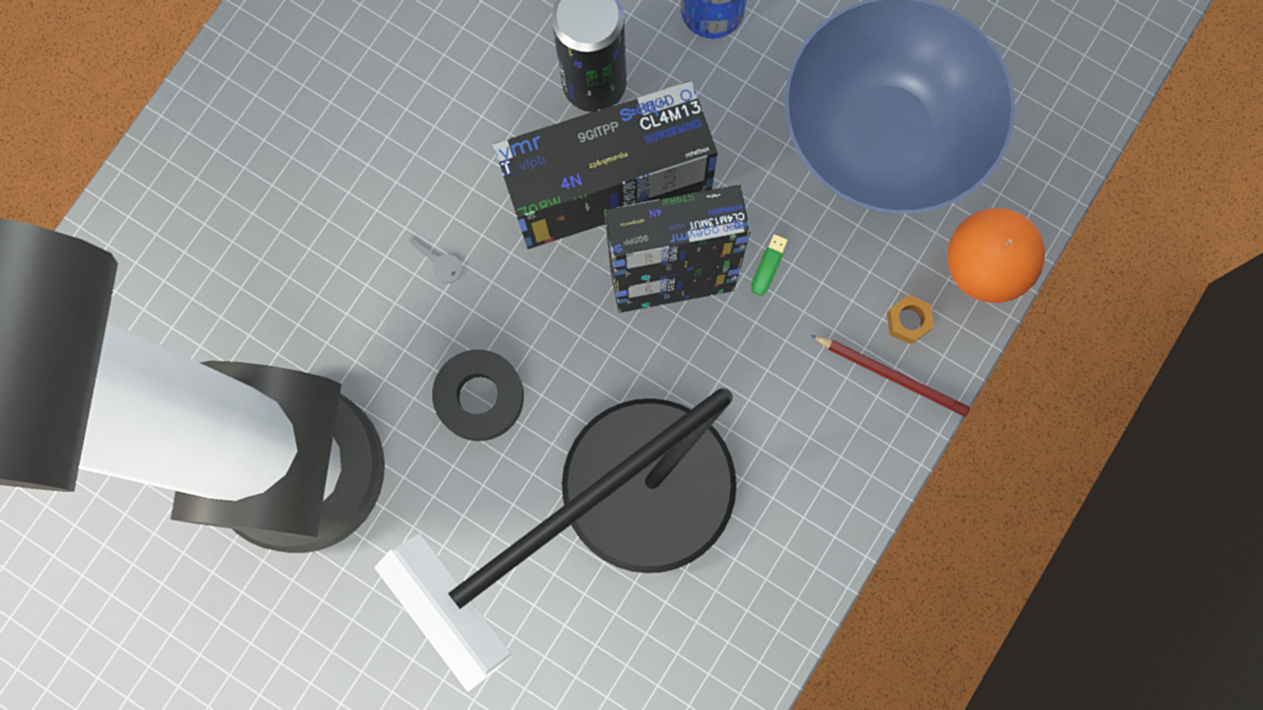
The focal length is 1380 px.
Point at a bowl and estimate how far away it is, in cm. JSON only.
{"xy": [899, 106], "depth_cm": 112.3}
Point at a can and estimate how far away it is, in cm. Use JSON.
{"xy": [590, 51], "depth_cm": 100.2}
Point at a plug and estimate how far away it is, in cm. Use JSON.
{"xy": [768, 265], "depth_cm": 109.3}
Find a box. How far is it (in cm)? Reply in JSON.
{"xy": [677, 248], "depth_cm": 93.1}
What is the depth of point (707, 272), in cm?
101.9
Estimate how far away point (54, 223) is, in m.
2.07
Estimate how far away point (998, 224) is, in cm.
104.1
